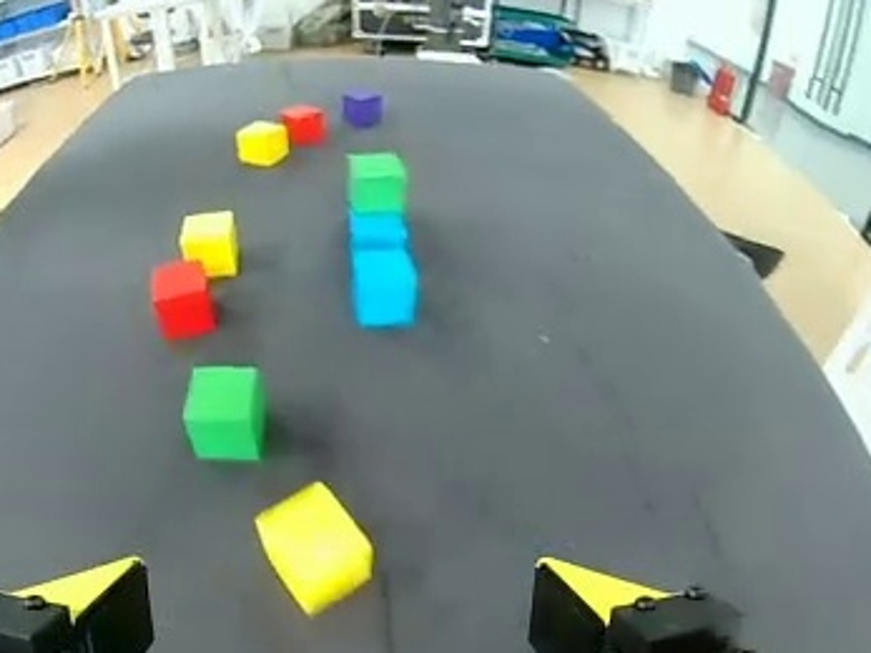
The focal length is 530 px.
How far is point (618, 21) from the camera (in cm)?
343.1
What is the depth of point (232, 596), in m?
0.194
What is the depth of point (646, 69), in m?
3.581
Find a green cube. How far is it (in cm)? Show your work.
Position in the image: (224, 413)
Edges: (224, 367), (224, 460)
Size in the image = 460 − 367 = 93 px
Actual size ≈ 4.1 cm
Depth = focal length × actual size ÷ size in the image = 530 × 4.1 ÷ 93 = 23.4 cm
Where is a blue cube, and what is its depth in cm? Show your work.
Position in the image: (385, 272)
Edges: (385, 249), (385, 327)
Size in the image = 327 − 249 = 78 px
Actual size ≈ 4.4 cm
Depth = focal length × actual size ÷ size in the image = 530 × 4.4 ÷ 78 = 29.9 cm
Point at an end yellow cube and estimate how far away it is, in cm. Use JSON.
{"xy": [262, 141], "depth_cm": 42.0}
